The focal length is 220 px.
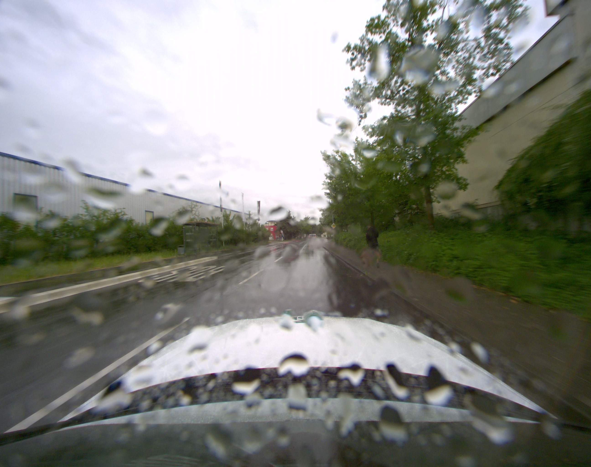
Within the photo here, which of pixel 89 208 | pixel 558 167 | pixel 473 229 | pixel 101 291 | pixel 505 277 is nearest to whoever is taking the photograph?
pixel 558 167

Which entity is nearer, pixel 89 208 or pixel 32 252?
pixel 32 252

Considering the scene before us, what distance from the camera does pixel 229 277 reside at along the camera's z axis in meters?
8.05

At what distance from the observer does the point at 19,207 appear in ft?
39.5

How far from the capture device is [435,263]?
6944mm

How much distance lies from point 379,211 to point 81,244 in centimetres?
2050

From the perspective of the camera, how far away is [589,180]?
11.3ft

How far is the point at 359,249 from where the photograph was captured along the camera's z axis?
16.5m

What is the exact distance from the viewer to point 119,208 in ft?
48.9

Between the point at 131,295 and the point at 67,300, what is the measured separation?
9.07 meters

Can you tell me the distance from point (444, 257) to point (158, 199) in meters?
23.6

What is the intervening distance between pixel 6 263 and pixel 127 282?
612 centimetres

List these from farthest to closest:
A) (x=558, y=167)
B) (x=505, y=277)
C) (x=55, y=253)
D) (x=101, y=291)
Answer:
(x=55, y=253) → (x=101, y=291) → (x=505, y=277) → (x=558, y=167)

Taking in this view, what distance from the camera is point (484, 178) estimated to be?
10920 mm

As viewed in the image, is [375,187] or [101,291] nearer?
[101,291]

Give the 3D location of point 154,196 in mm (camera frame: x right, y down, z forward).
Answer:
(-13730, -3348, 20833)

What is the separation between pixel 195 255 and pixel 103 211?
237 inches

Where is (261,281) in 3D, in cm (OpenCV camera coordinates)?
(-125, 161, 727)

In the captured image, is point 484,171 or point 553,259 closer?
point 553,259

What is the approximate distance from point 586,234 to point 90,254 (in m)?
20.1

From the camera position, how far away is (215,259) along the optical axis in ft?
49.7

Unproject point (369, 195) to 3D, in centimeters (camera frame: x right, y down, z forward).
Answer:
(519, -272, 1643)

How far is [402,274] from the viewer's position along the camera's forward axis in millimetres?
7180
